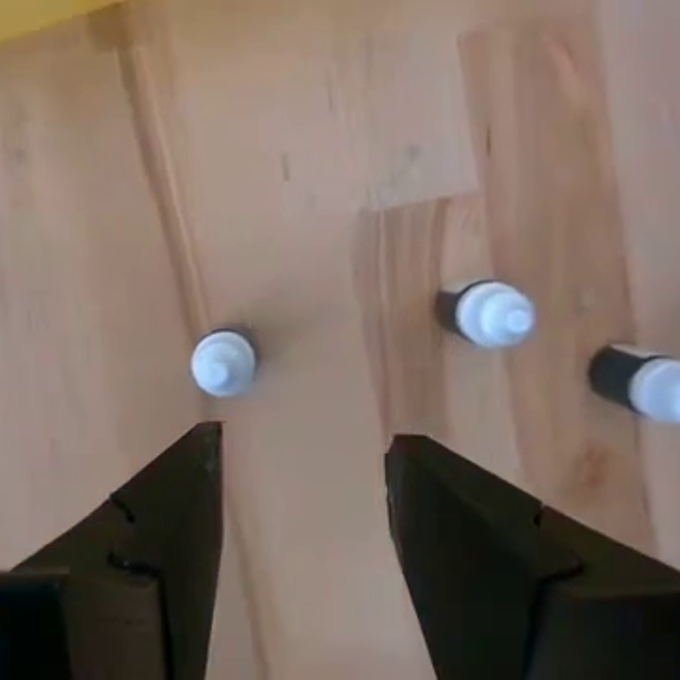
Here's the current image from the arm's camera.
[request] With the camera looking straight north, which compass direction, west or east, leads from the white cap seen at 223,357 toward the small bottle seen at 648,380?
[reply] east
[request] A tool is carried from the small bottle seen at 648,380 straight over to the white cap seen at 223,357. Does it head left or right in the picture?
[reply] left
